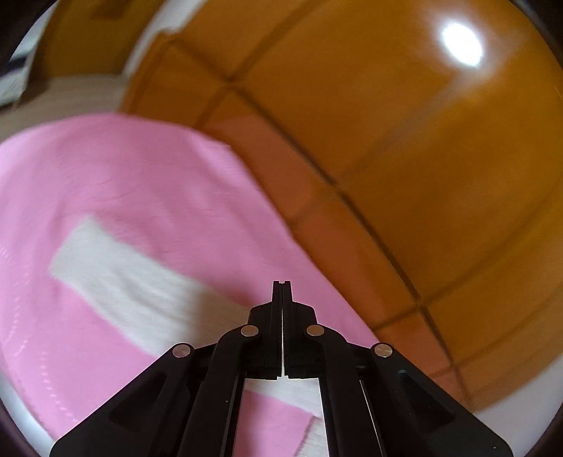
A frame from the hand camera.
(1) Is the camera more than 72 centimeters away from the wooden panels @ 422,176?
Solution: no
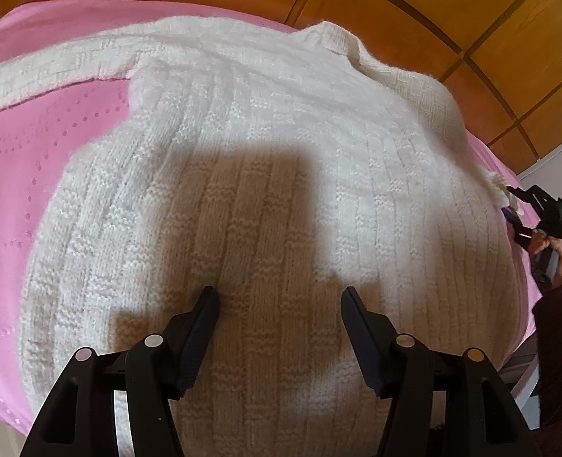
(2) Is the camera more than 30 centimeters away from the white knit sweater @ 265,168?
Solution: no
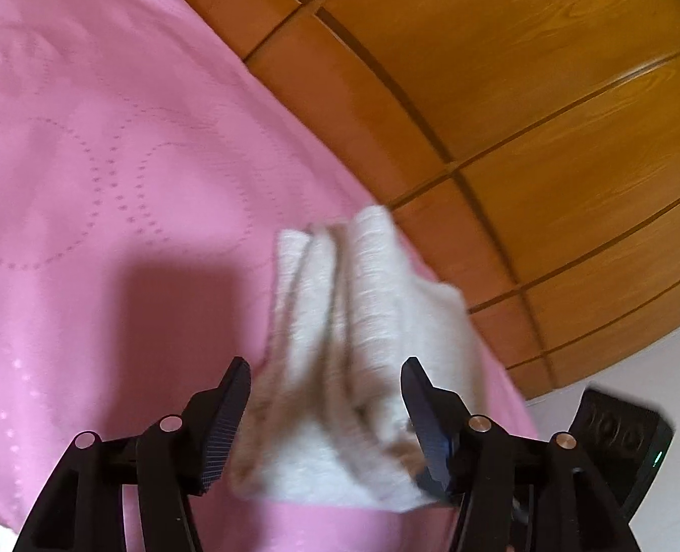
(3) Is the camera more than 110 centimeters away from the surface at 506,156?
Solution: no
